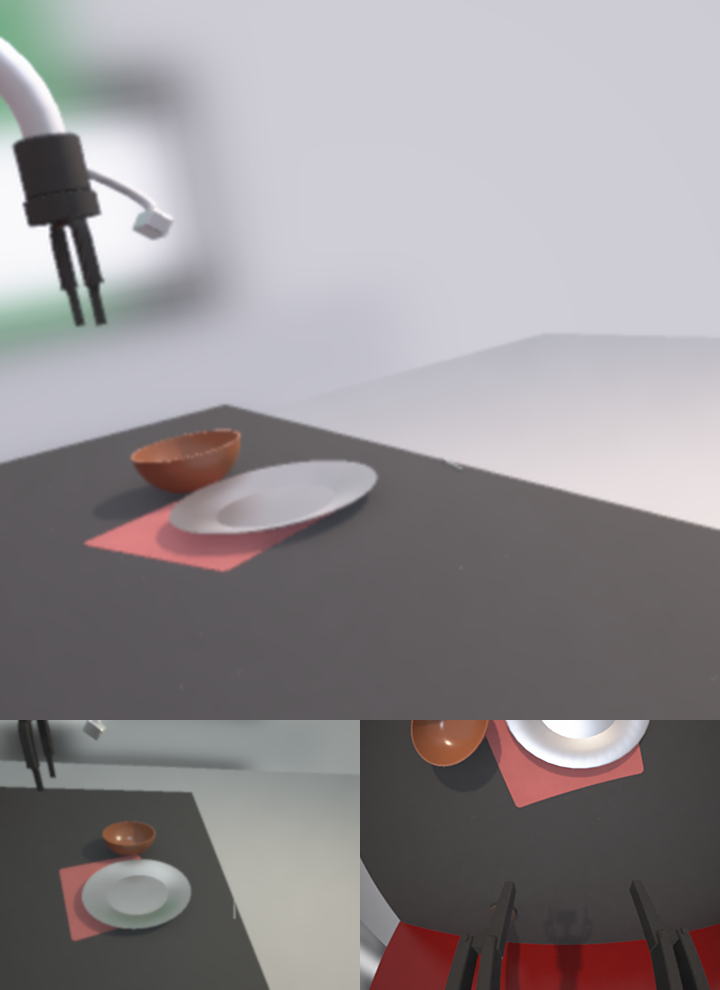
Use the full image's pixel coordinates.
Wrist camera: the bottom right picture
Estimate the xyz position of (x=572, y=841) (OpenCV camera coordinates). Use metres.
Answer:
(0.075, -0.031, 0.422)

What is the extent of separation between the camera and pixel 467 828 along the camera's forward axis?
16.56 inches

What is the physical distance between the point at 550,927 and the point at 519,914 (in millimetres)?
127

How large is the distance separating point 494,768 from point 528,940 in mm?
621

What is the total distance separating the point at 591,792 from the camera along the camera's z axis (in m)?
0.352

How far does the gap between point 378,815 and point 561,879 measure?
582 millimetres

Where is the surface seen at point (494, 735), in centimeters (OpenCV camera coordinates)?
(-9.3, -22.5, 29.9)

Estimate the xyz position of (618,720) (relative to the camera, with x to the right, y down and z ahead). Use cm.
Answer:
(13.6, -24.7, 25.6)

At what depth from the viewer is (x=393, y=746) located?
30.1cm

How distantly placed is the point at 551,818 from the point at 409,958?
32.91 inches

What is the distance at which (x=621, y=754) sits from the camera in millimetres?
283

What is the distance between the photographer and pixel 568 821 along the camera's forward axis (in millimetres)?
393

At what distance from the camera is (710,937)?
594mm

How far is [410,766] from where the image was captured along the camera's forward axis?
33.3cm

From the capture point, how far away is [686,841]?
39.0 cm

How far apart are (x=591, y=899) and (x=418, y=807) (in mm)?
545

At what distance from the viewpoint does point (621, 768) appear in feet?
1.036

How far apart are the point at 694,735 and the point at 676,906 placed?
1.894 ft
